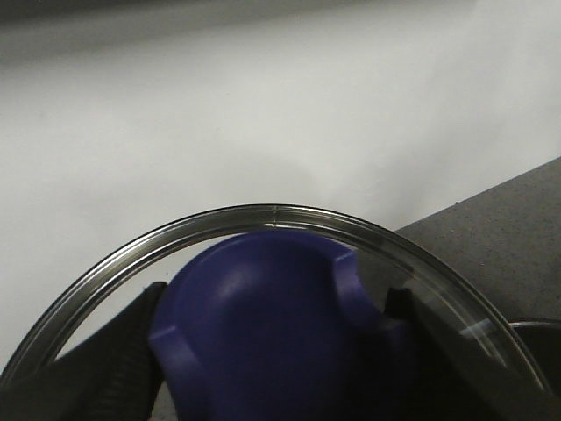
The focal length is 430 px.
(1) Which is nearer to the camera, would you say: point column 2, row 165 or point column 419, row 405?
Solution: point column 419, row 405
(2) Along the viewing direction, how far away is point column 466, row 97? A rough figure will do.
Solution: 43 centimeters
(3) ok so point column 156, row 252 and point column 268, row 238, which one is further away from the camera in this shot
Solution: point column 156, row 252
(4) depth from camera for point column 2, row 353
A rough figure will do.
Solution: 32 centimeters
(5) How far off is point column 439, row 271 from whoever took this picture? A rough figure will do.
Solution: 17 centimeters
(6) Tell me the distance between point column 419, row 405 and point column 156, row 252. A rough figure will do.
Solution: 11 centimeters
